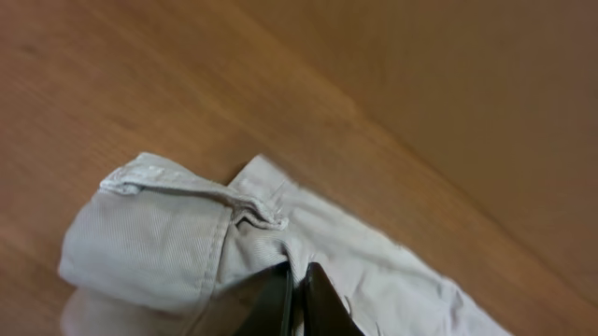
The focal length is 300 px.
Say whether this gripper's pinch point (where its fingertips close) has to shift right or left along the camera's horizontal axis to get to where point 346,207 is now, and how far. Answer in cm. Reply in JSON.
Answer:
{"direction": "right", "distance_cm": 5.7}

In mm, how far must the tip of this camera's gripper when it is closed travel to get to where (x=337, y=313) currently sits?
34

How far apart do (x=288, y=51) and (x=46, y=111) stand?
302 mm

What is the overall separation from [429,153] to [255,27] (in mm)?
318

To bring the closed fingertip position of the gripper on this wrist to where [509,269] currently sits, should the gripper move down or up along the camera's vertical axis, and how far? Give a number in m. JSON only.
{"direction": "down", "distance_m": 0.114}

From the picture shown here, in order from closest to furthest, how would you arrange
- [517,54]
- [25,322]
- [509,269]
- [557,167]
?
[25,322], [517,54], [557,167], [509,269]

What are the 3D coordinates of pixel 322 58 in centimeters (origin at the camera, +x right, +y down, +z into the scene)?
(3.3, -16.0, 43.6)

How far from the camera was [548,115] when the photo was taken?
1.093ft

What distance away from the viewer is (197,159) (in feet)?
1.034

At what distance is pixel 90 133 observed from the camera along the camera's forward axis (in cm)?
28.1

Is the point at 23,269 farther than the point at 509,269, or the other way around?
the point at 509,269

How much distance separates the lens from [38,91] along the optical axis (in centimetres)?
27.9

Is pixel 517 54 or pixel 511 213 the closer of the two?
pixel 517 54

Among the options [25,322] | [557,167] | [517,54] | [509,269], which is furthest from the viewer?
[509,269]

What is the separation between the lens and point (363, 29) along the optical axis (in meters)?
0.376

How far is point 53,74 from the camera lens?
0.291 meters

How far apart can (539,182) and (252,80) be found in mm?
399

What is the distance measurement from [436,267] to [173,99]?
1.244 ft

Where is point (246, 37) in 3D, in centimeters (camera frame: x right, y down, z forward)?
(-7.5, -18.5, 42.5)

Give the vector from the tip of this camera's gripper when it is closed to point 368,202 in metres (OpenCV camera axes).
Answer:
(0.088, 0.008, 0.292)

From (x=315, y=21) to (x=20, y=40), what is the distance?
32.1 cm

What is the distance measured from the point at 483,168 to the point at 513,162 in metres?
0.038

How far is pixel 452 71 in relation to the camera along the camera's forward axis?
0.353m

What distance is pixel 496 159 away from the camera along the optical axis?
402 mm

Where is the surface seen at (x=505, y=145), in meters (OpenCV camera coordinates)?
(0.262, -0.031, 0.383)

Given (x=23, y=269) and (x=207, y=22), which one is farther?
(x=207, y=22)

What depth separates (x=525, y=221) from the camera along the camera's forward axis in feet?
1.476
